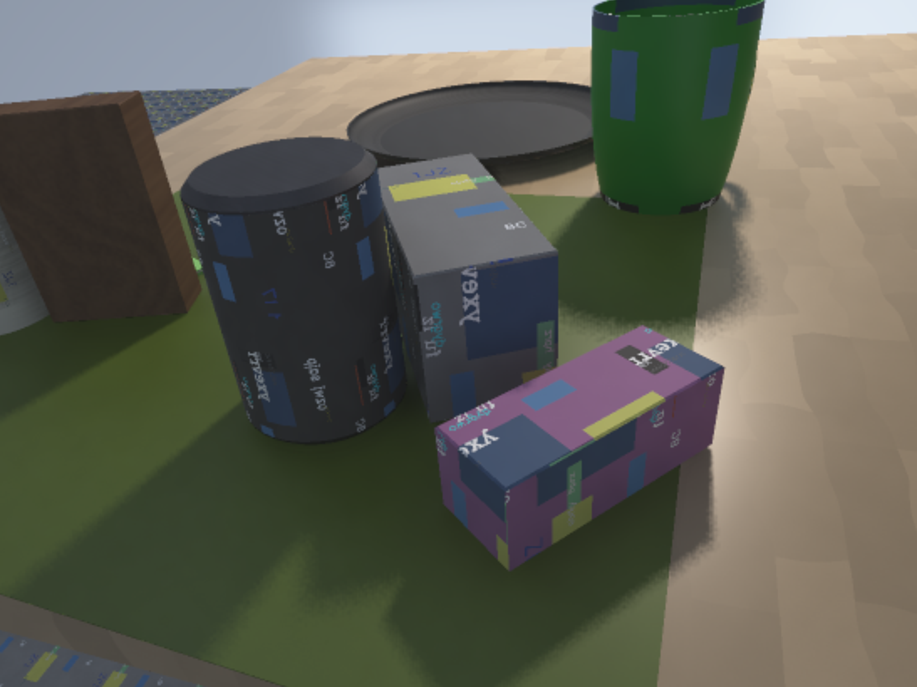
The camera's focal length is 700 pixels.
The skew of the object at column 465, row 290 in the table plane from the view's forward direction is 11 degrees.
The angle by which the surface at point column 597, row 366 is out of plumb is 90 degrees.
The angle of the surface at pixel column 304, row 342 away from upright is 0 degrees.
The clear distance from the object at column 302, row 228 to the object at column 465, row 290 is 0.004m.
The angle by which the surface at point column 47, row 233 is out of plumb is 0 degrees.
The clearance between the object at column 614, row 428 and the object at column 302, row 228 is 0.053m.
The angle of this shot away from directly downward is 57 degrees.
